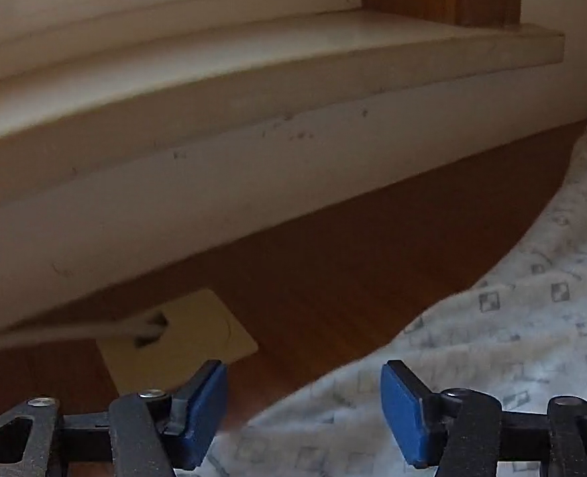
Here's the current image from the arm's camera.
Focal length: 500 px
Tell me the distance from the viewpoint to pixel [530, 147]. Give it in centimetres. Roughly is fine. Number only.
43
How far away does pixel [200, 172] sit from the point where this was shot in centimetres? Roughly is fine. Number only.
28
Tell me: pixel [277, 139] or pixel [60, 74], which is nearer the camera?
pixel [60, 74]
